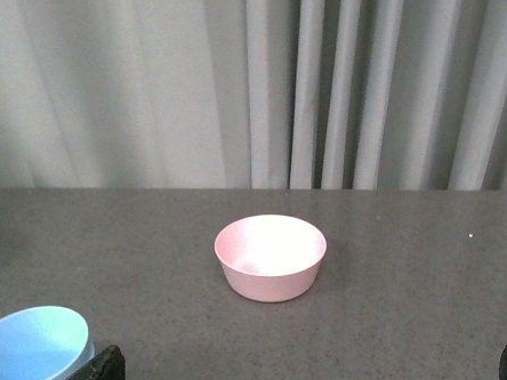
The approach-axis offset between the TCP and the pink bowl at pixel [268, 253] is 0.392 meters.
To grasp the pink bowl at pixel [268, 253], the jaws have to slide left.
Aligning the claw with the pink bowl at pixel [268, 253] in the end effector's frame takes 0.015 meters to the left and 0.201 meters down.
